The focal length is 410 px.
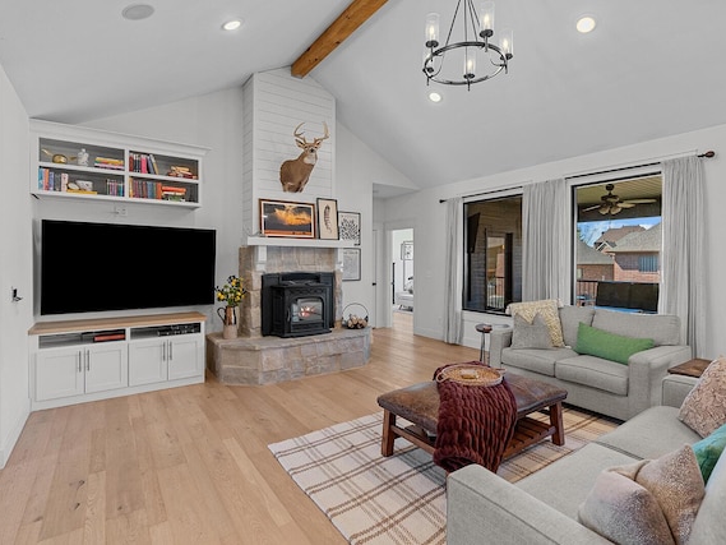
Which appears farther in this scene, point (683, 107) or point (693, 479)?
point (683, 107)

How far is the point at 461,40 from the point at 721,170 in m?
2.74

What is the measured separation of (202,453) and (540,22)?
4.40m

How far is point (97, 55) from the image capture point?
305cm

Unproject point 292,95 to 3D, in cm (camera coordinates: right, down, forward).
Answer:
(-91, -231, 533)

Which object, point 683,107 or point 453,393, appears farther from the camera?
point 683,107

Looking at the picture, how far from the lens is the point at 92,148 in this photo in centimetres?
432

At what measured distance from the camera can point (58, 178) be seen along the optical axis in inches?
158

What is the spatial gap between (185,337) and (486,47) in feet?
12.4

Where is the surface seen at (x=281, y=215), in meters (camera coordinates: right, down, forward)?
(-1.01, -0.71, 5.07)

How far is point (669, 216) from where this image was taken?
401cm

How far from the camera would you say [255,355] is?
4.36 meters

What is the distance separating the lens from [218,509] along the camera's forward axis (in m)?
2.21

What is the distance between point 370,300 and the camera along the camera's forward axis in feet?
23.5

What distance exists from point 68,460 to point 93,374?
122cm

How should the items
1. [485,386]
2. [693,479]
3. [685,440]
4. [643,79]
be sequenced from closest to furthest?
[693,479] → [685,440] → [485,386] → [643,79]

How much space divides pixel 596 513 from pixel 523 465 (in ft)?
5.54

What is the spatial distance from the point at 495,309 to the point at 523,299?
0.74m

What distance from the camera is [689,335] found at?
3792 millimetres

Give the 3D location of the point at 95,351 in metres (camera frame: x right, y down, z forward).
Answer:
(-2.48, 0.73, 3.83)

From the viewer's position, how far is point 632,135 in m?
4.18

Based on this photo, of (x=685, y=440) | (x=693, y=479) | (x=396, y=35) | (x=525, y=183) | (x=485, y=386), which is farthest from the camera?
(x=525, y=183)

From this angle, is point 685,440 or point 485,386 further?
point 485,386
